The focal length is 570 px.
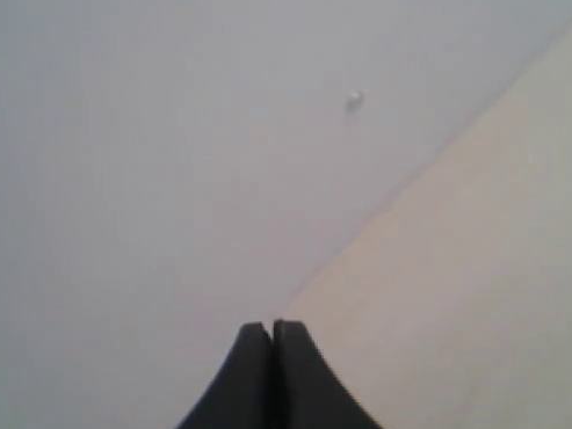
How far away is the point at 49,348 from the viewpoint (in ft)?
2.329

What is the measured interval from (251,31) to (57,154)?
254mm

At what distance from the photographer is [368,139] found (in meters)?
0.689

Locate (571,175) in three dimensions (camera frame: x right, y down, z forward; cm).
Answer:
(22.9, -3.1, 47.2)

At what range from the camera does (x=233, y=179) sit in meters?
0.677

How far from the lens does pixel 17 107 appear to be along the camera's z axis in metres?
0.605

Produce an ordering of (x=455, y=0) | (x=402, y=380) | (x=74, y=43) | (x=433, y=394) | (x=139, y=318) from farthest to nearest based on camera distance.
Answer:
1. (x=139, y=318)
2. (x=455, y=0)
3. (x=74, y=43)
4. (x=402, y=380)
5. (x=433, y=394)

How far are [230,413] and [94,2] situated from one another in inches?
23.21

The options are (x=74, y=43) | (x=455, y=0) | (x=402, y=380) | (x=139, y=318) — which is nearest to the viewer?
(x=402, y=380)

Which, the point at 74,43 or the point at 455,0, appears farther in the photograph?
the point at 455,0

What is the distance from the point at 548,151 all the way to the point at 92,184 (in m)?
0.474

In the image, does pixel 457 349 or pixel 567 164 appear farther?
pixel 567 164

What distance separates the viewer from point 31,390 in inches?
28.58

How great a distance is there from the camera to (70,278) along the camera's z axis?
684 mm

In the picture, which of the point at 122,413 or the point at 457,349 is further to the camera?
the point at 122,413

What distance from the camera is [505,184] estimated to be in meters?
0.534

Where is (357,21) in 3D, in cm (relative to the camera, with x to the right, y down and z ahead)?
(8.0, -21.5, 63.9)

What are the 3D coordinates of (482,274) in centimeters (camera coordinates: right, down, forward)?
(15.8, 4.8, 47.0)

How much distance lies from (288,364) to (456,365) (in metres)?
0.358

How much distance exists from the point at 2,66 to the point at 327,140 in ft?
1.188

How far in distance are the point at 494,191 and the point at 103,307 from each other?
0.471 metres

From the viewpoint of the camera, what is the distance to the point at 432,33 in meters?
0.658

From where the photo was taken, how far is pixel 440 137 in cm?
70.2
